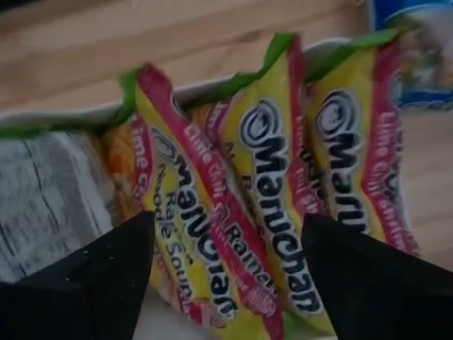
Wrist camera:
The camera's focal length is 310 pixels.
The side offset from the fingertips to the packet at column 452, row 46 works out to 4.9 in to the right.
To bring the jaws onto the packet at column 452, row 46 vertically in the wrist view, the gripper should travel 2.5 in up.
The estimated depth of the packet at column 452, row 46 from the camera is 6.5 in.
